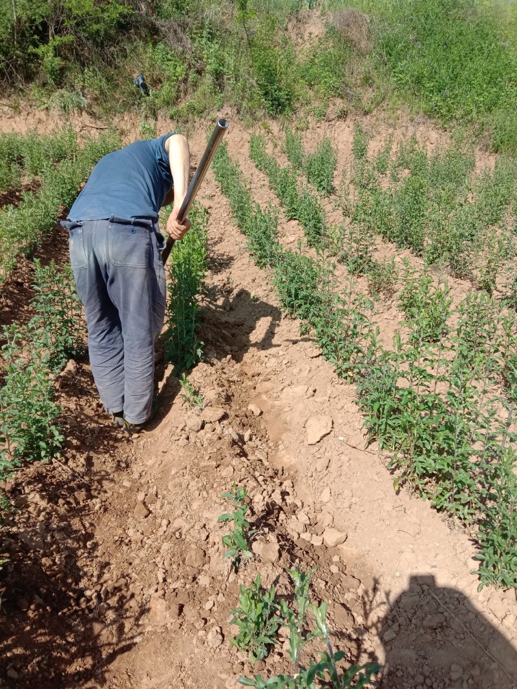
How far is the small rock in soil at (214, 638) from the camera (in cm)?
227.3
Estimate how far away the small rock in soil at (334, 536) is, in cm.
292.6
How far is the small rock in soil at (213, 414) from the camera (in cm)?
352.7
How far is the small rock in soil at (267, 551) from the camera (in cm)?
263.1
